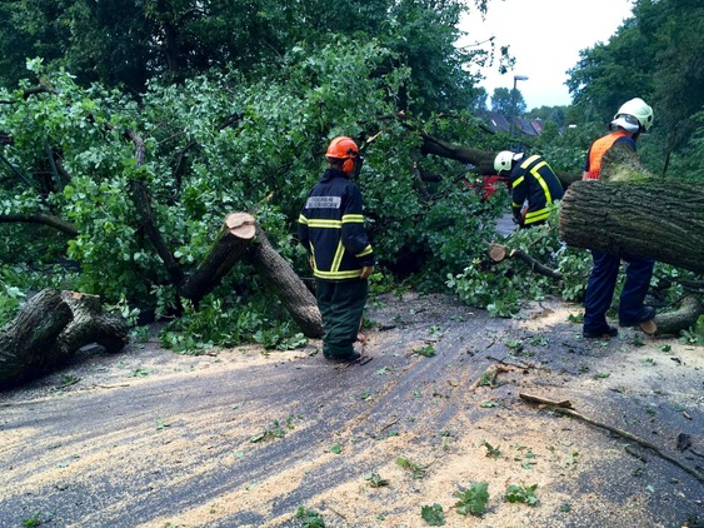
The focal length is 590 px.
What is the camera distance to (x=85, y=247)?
5.25 meters

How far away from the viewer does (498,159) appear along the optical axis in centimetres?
720

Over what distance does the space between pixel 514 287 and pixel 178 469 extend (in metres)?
4.33

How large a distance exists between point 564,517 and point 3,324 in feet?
12.9

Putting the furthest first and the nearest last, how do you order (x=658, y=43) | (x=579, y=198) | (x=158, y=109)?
(x=658, y=43), (x=158, y=109), (x=579, y=198)

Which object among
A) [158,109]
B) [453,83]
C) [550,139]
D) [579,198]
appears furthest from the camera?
[453,83]

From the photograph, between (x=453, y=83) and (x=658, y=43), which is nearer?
(x=453, y=83)

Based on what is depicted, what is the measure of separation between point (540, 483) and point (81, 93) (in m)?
6.14

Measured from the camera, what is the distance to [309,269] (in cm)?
594

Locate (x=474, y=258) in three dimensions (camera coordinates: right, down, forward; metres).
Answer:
(1.35, -0.06, 6.53)

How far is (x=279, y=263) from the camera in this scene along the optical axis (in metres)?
5.19

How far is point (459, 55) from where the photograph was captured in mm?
14152

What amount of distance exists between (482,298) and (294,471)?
3.68 metres

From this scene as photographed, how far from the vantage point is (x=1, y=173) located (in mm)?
6800

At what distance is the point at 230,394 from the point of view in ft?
12.6

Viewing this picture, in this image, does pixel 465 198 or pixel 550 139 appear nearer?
pixel 465 198

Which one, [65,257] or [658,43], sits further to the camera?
[658,43]

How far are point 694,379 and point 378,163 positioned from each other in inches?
167

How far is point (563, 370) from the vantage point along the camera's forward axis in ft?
12.9

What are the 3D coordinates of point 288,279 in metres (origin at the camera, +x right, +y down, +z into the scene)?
(-0.56, 0.14, 5.15)

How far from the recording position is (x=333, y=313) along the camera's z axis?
14.6 ft

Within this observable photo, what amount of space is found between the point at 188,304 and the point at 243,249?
82cm

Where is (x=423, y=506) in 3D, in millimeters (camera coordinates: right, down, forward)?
(294, 998, 2429)
